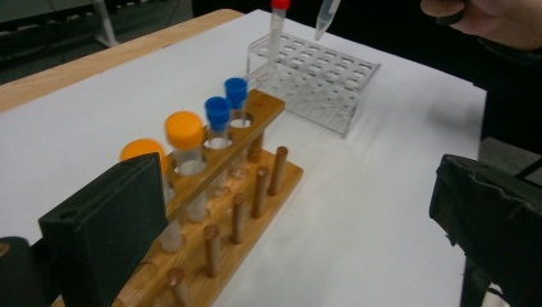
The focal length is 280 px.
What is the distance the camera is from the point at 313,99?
1.134 feet

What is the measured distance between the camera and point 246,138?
0.690 ft

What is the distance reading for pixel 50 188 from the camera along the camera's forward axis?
0.258m

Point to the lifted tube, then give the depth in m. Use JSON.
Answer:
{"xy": [325, 18], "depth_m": 0.257}

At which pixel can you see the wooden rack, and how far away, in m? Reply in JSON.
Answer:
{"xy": [223, 197], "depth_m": 0.254}

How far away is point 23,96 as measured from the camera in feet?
1.235

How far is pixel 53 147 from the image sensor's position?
0.294 metres

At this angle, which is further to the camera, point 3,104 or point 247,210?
point 3,104

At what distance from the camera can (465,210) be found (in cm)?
7.3

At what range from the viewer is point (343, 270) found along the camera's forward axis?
0.765 feet

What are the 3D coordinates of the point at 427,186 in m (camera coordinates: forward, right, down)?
(0.311, 0.176, 0.036)

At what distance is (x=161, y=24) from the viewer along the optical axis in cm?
196.5

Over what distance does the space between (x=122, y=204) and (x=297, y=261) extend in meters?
0.196

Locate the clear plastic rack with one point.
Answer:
[320,79]

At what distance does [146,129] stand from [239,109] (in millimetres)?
176

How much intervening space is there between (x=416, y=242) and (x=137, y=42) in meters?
0.549

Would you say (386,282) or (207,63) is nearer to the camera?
(386,282)

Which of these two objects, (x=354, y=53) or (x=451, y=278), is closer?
(x=451, y=278)

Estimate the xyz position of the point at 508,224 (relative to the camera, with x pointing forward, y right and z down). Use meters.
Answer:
(0.062, 0.053, 0.016)

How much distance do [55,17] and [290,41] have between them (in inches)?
82.85
